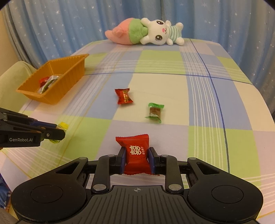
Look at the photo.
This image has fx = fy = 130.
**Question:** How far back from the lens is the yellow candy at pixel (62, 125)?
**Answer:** about 20.7 cm

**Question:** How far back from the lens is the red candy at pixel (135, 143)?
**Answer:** about 14.8 cm

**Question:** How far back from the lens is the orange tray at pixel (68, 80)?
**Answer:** about 33.0 cm

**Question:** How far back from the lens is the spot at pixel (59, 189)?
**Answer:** about 4.9 cm

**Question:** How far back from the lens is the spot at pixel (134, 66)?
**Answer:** about 38.4 cm

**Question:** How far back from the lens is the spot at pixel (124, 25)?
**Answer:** about 44.2 cm

